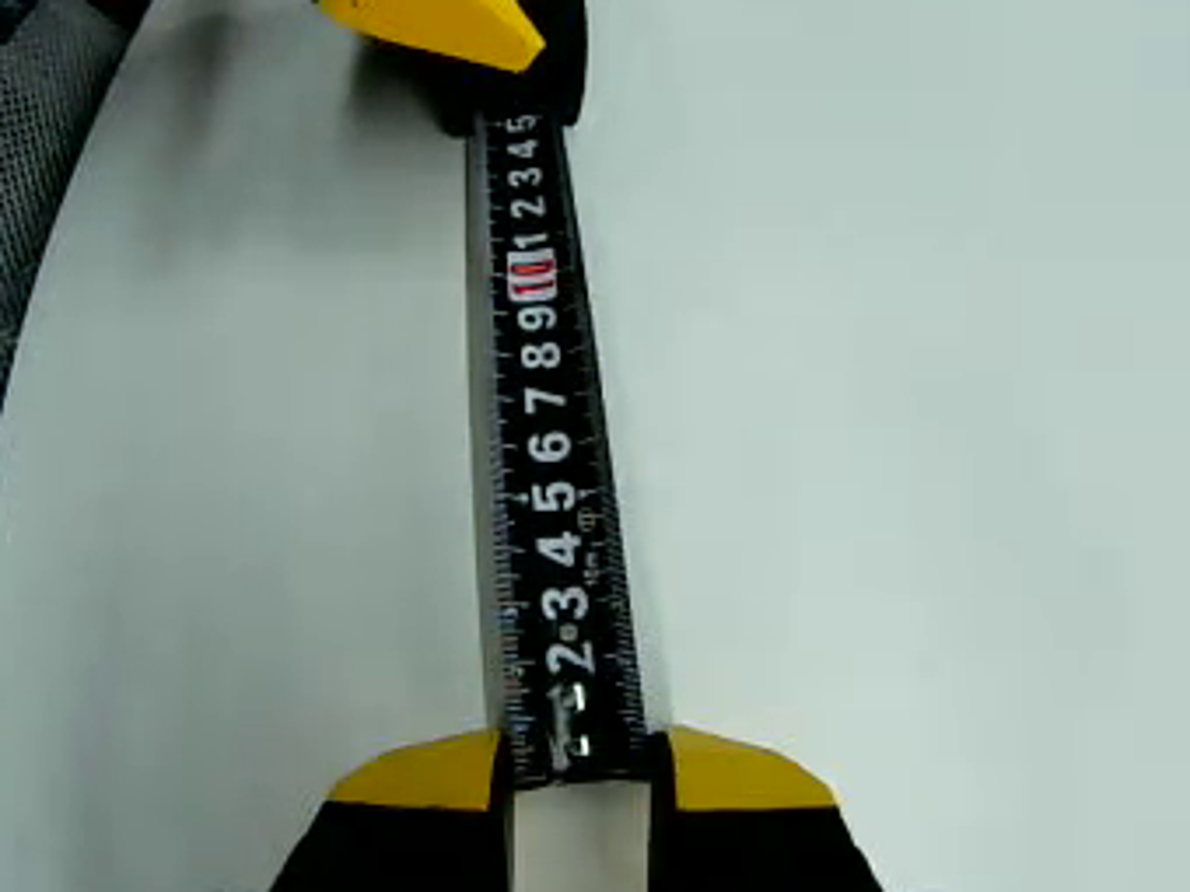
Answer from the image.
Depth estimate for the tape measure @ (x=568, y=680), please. From the viewpoint of this photo, the tape measure @ (x=568, y=680) is 0.111 m away.
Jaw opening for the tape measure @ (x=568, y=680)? The physical width of the tape measure @ (x=568, y=680) comes out to 0.021 m.
